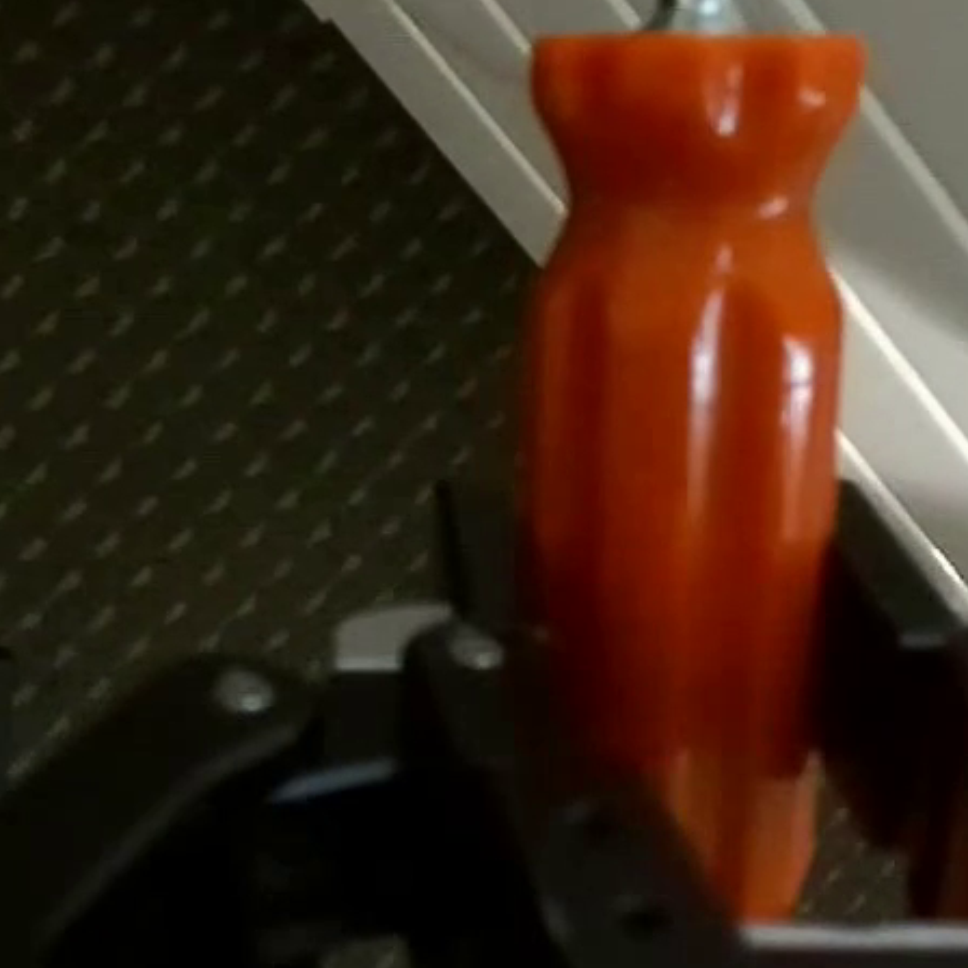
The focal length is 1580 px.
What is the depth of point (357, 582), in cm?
87.0
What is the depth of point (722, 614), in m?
0.14
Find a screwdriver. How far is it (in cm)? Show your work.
Location: (679, 353)
Endpoints: (550, 255), (828, 272)
Size in the image = √((828 − 550)² + (272 − 255)²) = 279 px
True size ≈ 2.4 cm
Distance = focal length × true size / size in the image = 1580 × 2.4 / 279 = 13.6 cm
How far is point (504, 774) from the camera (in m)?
0.10
